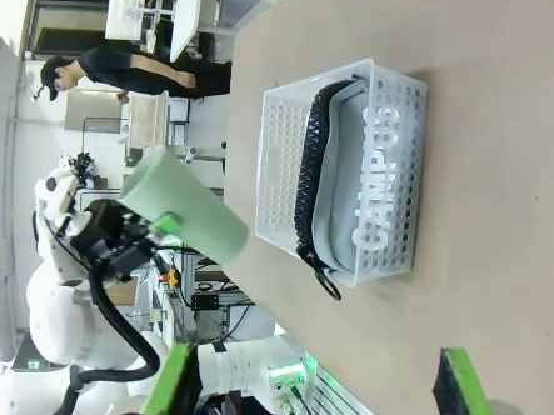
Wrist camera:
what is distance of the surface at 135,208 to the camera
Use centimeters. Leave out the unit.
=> 51.9
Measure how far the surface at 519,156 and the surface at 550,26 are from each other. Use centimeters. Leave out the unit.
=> 10.7
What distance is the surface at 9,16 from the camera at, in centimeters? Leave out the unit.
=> 491.9
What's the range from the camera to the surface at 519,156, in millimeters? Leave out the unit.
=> 320
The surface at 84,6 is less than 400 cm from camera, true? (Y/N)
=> N
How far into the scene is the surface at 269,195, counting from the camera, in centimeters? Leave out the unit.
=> 67.1
